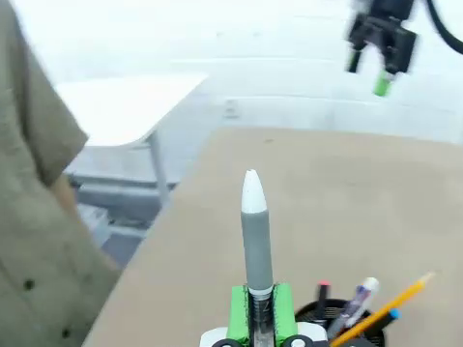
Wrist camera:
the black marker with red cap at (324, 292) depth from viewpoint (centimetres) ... 28.7
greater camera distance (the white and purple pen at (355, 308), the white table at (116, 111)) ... white table
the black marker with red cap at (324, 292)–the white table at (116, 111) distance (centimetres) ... 86.7
